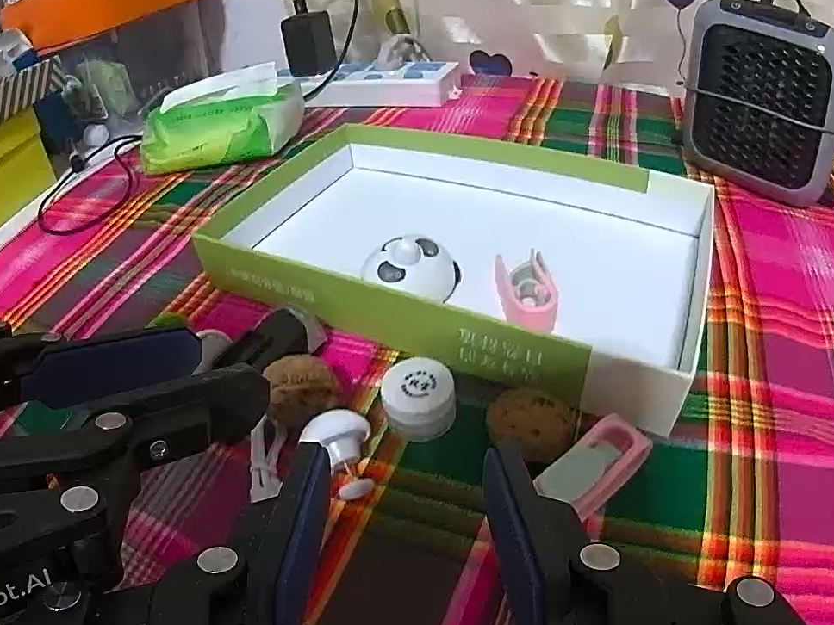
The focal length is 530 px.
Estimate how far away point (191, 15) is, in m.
0.56
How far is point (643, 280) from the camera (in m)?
0.25
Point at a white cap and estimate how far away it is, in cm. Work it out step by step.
Pixel: (416, 390)
Edges: (417, 357), (417, 441)
Size in the image = 441 - 357 = 84 px
Actual size: about 3.1 cm
Depth = focal length * actual size / size in the image = 530 * 3.1 / 84 = 19.6 cm
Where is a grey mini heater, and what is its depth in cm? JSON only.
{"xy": [771, 71], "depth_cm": 24.9}
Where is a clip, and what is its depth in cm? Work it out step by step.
Pixel: (526, 293)
Edges: (500, 297), (557, 289)
Size in the image = sqrt((557 - 500)^2 + (297 - 289)^2) = 58 px
Actual size: about 2.5 cm
Depth = focal length * actual size / size in the image = 530 * 2.5 / 58 = 22.8 cm
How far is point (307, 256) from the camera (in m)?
0.29
